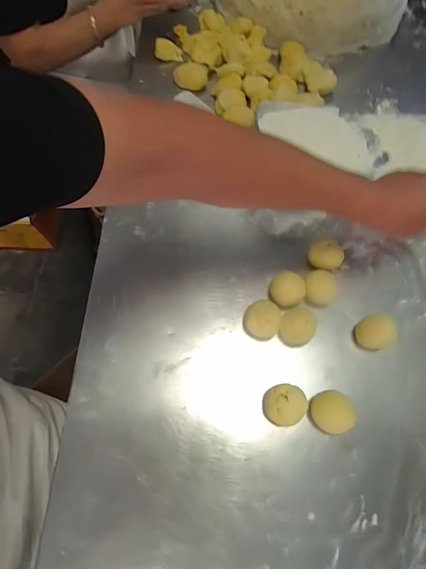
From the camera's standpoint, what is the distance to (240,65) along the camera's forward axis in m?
0.591

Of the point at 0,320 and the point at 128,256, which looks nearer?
the point at 128,256

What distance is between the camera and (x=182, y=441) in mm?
378

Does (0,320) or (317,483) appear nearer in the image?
(317,483)

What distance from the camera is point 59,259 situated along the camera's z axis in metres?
1.481

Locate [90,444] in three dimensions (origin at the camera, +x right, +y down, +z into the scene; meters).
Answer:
(-0.143, 0.186, 0.370)

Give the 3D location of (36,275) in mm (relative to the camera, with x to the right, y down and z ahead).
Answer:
(-794, -41, 1427)

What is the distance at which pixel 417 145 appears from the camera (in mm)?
526

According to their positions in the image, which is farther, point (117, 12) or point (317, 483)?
point (117, 12)

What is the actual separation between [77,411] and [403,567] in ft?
1.281

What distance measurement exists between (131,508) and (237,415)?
0.505ft

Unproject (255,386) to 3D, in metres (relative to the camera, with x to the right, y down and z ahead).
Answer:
(0.054, 0.130, 0.405)

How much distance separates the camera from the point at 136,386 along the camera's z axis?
0.403 meters

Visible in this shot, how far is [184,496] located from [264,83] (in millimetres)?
659

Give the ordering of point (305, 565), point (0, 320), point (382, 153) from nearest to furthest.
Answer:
point (305, 565)
point (382, 153)
point (0, 320)

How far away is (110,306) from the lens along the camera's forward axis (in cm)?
43.8

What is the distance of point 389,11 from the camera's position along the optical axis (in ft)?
1.907

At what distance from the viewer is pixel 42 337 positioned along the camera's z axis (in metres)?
1.333

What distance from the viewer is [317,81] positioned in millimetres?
569

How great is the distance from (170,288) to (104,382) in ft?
0.495

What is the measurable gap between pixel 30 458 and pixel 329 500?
35.8cm

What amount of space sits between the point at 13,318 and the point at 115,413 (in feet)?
3.878

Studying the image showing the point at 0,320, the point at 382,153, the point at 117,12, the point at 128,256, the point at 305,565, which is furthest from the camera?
the point at 0,320
